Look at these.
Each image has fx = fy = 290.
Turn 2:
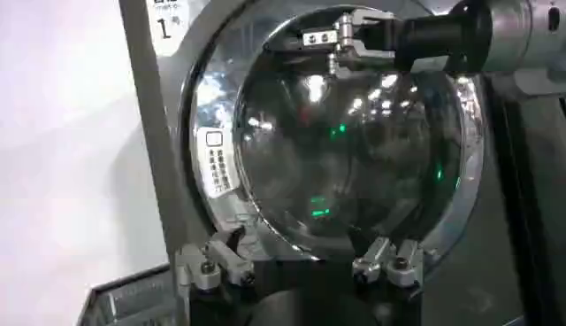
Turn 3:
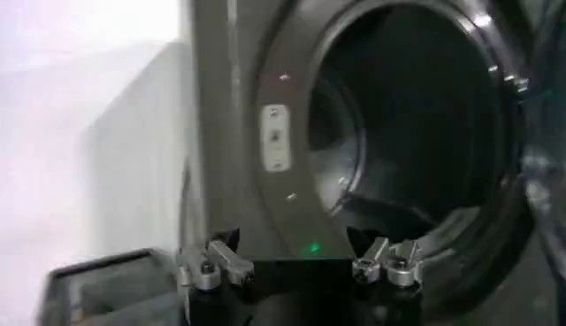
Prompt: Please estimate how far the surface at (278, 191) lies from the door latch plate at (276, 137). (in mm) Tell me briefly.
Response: 68 millimetres

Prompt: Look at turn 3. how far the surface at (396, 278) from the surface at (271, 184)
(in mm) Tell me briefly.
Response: ~247 millimetres

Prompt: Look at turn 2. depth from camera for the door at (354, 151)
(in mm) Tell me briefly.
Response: Around 549 millimetres.

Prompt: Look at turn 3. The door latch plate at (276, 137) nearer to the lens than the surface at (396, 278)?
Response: no

